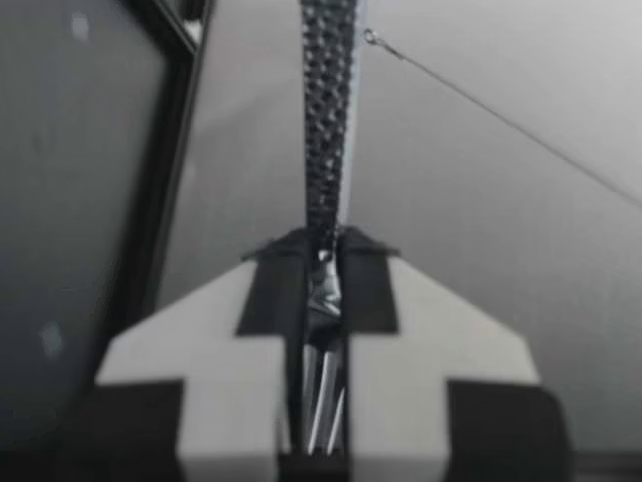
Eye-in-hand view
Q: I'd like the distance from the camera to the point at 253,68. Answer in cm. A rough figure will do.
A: 73 cm
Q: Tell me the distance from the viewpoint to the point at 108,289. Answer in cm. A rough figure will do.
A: 58 cm
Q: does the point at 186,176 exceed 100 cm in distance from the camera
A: No
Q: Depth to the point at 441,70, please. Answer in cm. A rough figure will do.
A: 63 cm
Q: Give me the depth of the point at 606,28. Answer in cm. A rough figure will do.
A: 59 cm
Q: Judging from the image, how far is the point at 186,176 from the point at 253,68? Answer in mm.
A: 149 mm
